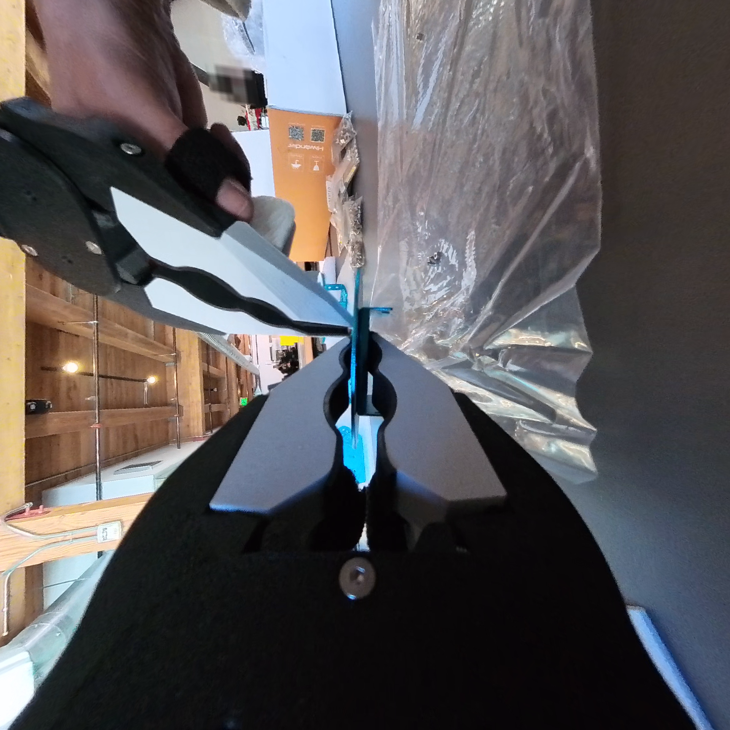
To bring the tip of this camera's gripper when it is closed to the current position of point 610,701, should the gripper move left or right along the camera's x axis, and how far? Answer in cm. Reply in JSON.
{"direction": "right", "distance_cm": 3.1}

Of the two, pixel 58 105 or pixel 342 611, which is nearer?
pixel 342 611

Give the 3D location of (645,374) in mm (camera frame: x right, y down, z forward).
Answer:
(73, 3, 80)

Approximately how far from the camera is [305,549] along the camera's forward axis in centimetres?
6.6

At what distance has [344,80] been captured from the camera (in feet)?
1.15

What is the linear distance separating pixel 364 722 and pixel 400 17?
31.4 centimetres

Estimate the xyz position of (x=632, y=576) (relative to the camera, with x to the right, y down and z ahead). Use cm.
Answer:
(7.5, 6.0, 8.6)

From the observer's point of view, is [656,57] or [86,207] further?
[86,207]

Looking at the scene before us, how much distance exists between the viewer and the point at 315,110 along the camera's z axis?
0.34m

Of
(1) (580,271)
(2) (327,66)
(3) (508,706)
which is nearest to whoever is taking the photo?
(3) (508,706)

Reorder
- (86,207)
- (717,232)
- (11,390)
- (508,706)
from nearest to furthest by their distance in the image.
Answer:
1. (508,706)
2. (717,232)
3. (86,207)
4. (11,390)

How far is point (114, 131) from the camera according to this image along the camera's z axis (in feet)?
0.35

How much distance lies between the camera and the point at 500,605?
0.153 ft

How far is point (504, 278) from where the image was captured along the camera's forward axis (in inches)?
4.95

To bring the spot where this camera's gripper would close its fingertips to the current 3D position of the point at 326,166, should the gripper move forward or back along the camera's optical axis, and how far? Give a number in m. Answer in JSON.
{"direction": "forward", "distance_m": 0.246}

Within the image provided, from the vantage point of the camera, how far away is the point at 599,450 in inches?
3.65

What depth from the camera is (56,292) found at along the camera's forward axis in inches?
145.22

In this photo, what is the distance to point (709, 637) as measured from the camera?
0.231 feet

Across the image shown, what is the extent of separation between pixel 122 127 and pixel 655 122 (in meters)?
0.17

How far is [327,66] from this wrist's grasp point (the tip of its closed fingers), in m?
0.39

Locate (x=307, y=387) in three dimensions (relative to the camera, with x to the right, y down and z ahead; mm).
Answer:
(-18, 7, 98)

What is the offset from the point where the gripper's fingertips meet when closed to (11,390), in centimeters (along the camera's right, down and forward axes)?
(-254.6, 19.9, 205.4)

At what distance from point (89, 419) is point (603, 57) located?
4.89 m

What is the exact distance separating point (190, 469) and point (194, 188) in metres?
0.11

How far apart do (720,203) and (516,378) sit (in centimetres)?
7.2

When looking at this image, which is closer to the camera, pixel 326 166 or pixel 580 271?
pixel 580 271
